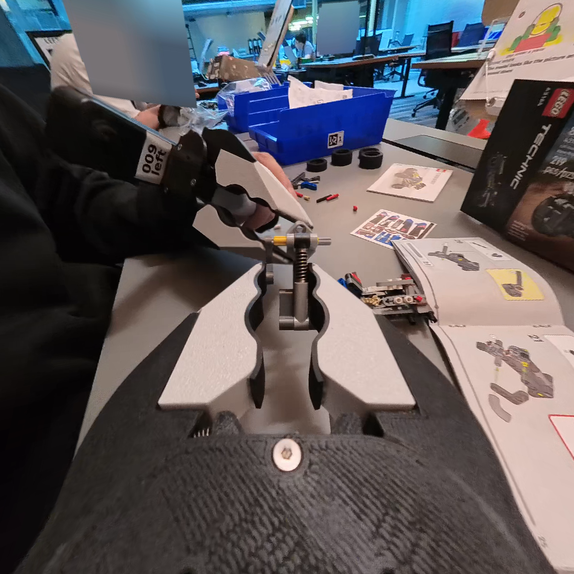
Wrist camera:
the open instruction book seen at [481, 279] distance from the partly built grey chassis seen at [394, 298] = 3.5 inches.
the yellow bush seen at [278, 240] depth estimate = 5.1 inches.
camera-to-open instruction book seen at [481, 279] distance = 8.6 inches.
